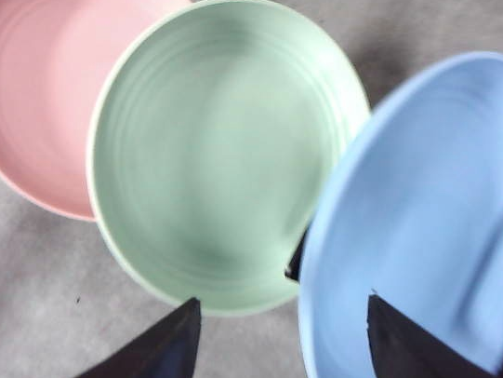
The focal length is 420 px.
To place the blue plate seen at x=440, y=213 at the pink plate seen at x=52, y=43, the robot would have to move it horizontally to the left in the image.
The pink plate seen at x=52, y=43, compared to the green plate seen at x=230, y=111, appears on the left side in the image.
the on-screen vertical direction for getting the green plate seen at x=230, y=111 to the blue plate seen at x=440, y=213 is down
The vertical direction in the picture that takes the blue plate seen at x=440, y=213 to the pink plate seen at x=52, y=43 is up.
